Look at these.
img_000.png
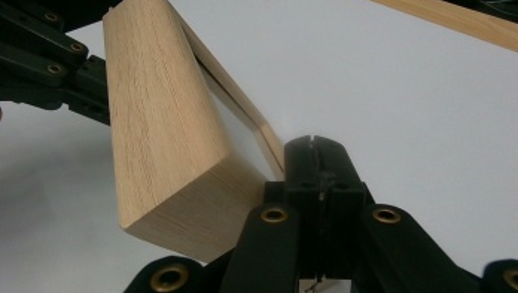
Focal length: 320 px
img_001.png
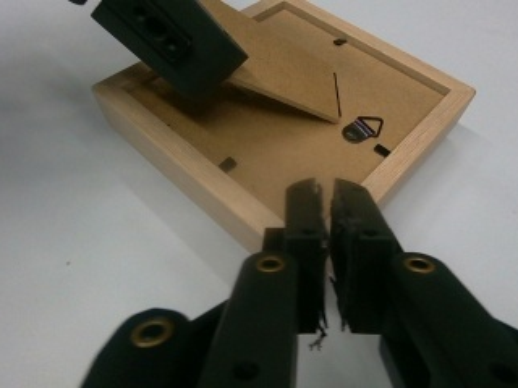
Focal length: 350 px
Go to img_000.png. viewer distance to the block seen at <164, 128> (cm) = 8.0
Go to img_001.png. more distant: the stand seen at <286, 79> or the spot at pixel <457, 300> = stand seen at <286, 79>
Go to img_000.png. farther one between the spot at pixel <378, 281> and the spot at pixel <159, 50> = spot at pixel <159, 50>
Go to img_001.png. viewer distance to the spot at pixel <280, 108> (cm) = 14.5
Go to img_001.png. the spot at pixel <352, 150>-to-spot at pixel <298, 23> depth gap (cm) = 5.6
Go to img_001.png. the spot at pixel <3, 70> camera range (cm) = 20.5
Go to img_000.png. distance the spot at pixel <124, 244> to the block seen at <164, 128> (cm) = 14.6
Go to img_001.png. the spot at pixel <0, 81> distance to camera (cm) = 20.0
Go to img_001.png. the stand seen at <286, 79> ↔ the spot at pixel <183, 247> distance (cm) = 7.8
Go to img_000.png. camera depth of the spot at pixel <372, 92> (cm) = 26.5
